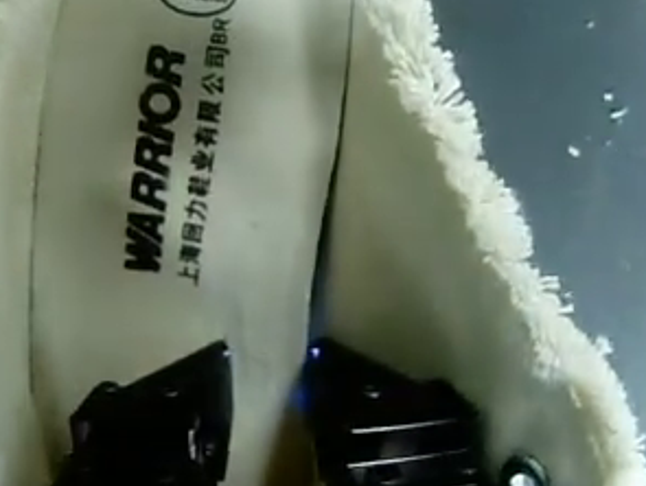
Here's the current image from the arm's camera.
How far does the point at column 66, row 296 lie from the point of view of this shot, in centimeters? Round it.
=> approx. 10 centimeters
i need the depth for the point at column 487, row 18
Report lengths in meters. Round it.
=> approx. 0.12 meters
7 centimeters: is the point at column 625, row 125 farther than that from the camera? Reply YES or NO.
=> YES
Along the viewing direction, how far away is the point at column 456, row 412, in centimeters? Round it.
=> approx. 7 centimeters
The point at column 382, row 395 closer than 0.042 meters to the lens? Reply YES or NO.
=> NO
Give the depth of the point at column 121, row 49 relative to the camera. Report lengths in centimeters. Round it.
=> approx. 9 centimeters
